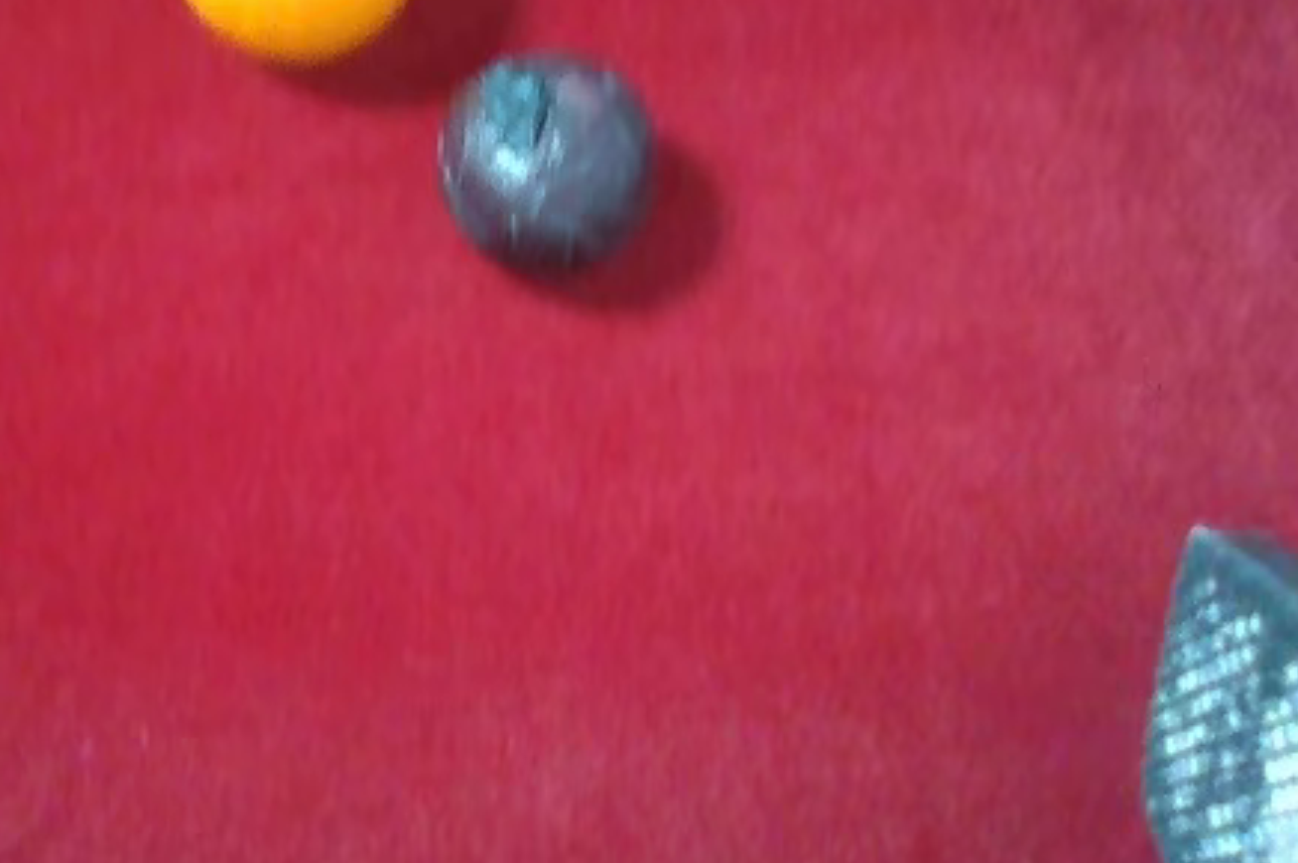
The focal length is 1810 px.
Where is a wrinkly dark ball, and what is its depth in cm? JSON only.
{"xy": [543, 138], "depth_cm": 46.3}
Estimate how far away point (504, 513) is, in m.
0.481
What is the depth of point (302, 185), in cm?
51.5
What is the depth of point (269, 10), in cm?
48.1
